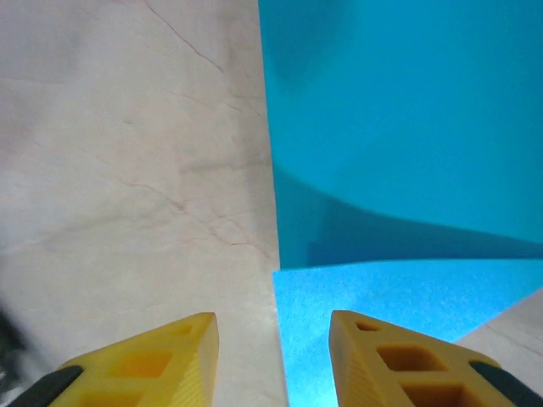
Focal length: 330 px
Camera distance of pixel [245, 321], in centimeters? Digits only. 15.6
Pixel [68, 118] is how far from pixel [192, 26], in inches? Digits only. 3.9
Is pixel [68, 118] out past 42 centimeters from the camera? no
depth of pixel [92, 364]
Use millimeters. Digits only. 65
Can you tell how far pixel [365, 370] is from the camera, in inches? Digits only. 2.4
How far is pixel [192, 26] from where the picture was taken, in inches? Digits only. 5.9
